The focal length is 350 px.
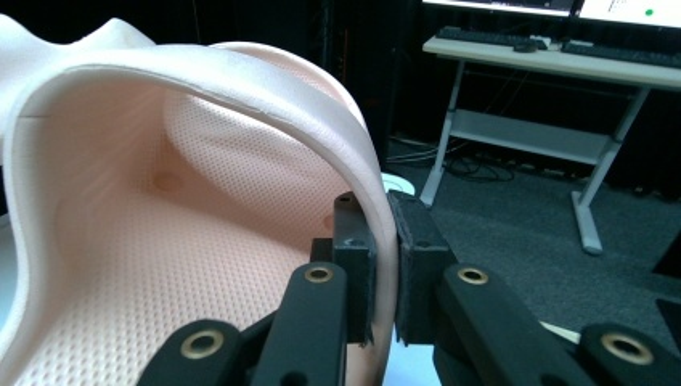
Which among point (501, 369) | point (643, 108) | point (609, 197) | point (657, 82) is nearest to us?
point (501, 369)

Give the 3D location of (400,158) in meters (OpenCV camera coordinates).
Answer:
(0.366, -0.208, 2.115)

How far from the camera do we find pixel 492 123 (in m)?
1.769

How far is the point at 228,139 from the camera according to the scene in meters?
0.169

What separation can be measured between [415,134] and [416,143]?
101mm

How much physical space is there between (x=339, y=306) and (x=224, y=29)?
1.684 meters

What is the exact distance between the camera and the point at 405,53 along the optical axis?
1426mm

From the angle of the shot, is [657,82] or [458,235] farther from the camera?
[458,235]

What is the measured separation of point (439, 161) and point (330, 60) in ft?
2.600

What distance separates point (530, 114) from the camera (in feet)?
5.761

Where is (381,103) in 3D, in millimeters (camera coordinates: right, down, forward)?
(187, -403, 1581)

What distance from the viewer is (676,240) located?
3.636 feet

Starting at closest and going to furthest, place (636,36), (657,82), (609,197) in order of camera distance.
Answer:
(657,82), (636,36), (609,197)

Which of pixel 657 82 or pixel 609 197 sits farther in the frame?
pixel 609 197

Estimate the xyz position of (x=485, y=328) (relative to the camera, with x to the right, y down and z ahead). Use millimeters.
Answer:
(23, 22, 56)

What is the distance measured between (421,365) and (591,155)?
1776mm

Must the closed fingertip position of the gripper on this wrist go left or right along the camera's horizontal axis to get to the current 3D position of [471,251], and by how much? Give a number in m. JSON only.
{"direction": "right", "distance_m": 0.551}

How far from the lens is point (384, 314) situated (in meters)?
0.085

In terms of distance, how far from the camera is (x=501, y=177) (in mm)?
2006

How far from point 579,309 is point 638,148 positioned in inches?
40.19

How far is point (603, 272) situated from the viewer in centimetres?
142.8

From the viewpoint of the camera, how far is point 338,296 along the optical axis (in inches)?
2.55

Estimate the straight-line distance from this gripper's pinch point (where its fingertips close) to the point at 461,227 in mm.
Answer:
1611

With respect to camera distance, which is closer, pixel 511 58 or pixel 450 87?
pixel 511 58

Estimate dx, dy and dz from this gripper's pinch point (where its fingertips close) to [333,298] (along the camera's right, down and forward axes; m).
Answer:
(-0.010, 0.013, -0.048)

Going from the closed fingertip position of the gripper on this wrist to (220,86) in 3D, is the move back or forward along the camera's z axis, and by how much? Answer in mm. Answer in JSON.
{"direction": "back", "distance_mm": 36}

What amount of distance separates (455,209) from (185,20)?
145.5cm
